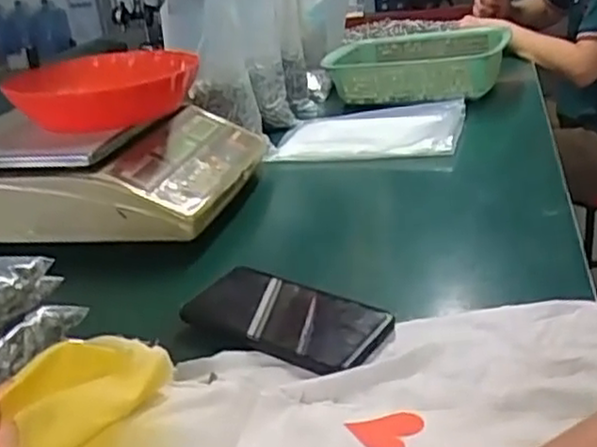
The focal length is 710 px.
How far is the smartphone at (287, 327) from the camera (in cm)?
55.6
